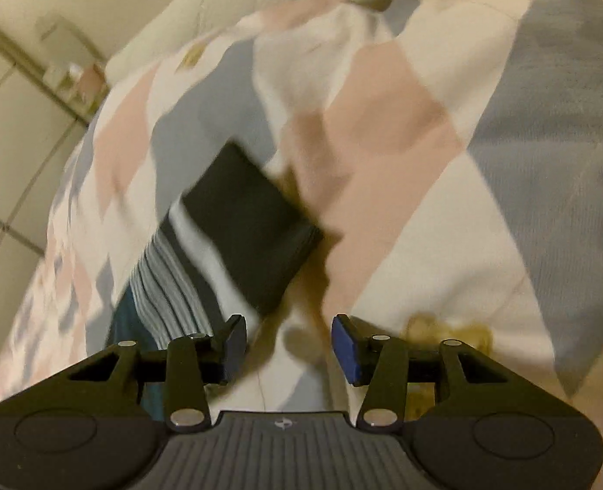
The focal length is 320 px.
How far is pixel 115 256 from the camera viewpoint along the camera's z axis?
282 millimetres

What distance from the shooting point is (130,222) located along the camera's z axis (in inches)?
10.21

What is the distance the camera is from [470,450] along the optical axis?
44 mm

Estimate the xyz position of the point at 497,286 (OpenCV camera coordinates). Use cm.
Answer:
(7.9, 1.6, 11.3)

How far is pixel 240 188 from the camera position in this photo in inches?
7.01

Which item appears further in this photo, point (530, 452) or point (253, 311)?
point (253, 311)

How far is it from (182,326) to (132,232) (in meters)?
0.110

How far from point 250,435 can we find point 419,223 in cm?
11.4

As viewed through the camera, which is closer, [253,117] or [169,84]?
[253,117]

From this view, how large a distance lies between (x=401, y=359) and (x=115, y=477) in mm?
74

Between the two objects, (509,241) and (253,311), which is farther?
(253,311)

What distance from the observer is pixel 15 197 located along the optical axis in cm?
139.1

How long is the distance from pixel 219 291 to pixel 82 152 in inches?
13.72

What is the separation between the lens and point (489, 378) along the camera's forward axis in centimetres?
7.1

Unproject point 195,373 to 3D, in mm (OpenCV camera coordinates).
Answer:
(-26, 32, 73)

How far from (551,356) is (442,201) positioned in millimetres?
81

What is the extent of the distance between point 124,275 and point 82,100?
1.895 meters

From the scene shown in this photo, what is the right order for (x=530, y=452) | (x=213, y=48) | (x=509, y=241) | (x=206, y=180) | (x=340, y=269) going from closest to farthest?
(x=530, y=452), (x=509, y=241), (x=340, y=269), (x=206, y=180), (x=213, y=48)

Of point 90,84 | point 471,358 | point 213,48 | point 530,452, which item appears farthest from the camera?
point 90,84

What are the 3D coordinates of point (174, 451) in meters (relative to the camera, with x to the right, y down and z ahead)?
(-0.022, 0.036, 0.046)

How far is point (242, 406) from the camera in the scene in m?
0.176

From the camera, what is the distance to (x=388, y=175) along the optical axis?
149 millimetres

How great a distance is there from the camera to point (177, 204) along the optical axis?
199 mm
